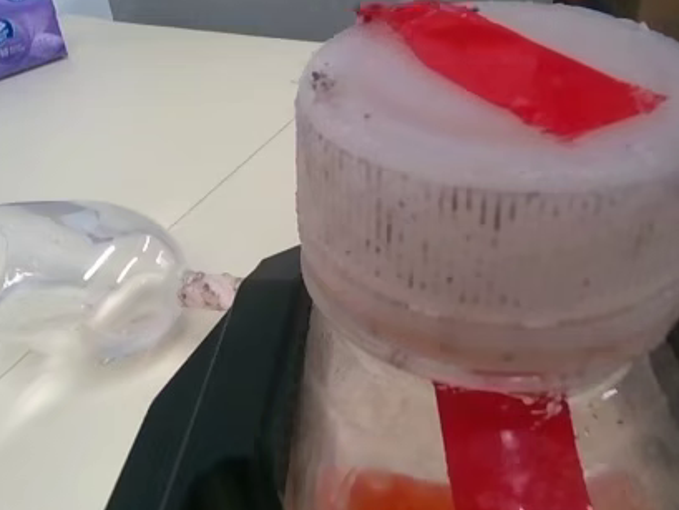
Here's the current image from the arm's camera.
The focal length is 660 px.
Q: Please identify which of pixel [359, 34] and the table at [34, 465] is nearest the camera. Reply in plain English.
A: When pixel [359, 34] and the table at [34, 465] are compared by distance to the camera, the closer is pixel [359, 34].
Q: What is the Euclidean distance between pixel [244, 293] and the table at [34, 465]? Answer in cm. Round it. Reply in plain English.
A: The segment joining pixel [244, 293] and the table at [34, 465] has a length of 23 centimeters.
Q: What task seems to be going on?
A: The gripper seems to be handling a clear container with a screw lid, though the exact task isn't clear.
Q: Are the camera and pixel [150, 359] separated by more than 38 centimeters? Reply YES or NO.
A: NO.
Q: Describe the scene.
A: A clear container with a ridged, whitish screw lid fills the right side of the view, with red tape on its lid and body and a dark angular part beside it. To the left, a clear, rounded, shiny object with a speckled pinkish end lies on a pale surface. Part of a purple package shows in the top left corner.
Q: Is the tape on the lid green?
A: No, the tape on the lid is red.
